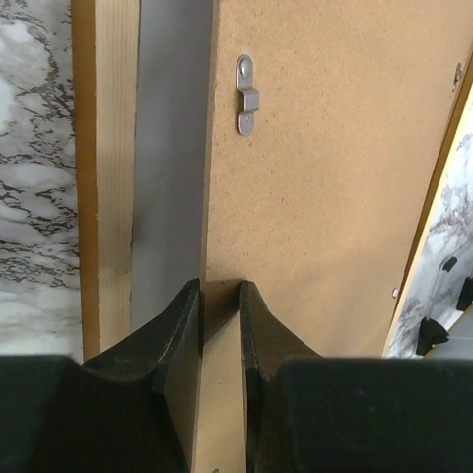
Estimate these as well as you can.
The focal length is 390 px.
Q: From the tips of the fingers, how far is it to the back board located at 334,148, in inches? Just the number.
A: 3.4
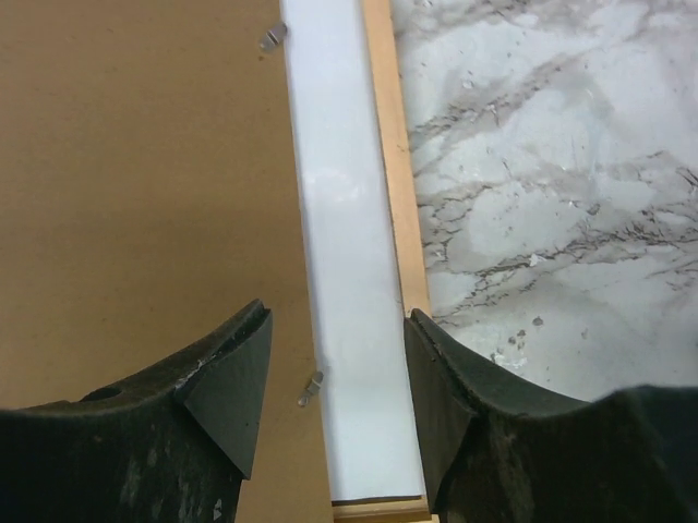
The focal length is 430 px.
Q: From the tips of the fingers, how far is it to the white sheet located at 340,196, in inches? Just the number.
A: 4.8
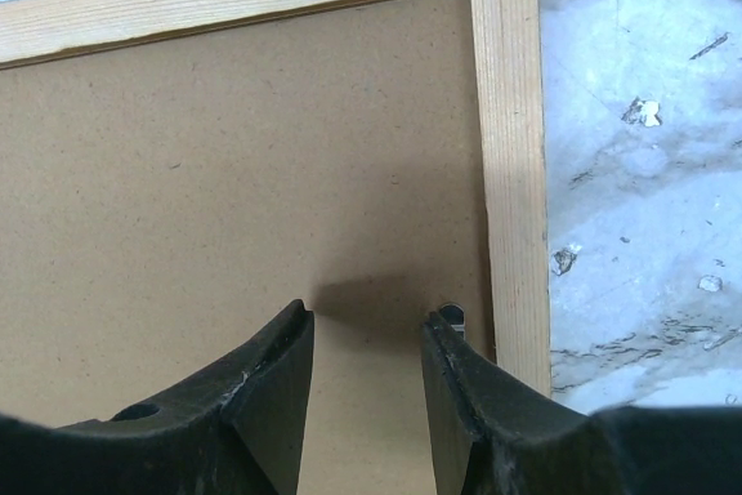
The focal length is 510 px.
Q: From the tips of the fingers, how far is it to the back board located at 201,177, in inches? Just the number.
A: 2.6
